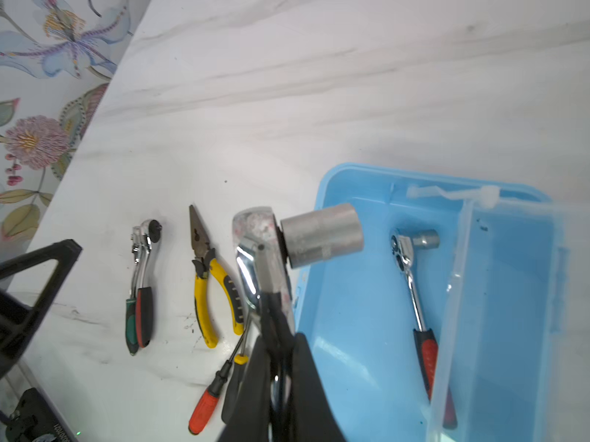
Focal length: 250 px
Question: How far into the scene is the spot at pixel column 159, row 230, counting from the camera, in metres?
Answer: That's 0.324 m.

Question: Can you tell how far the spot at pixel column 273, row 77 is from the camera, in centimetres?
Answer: It's about 32.4 cm away.

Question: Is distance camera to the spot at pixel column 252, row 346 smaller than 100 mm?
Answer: no

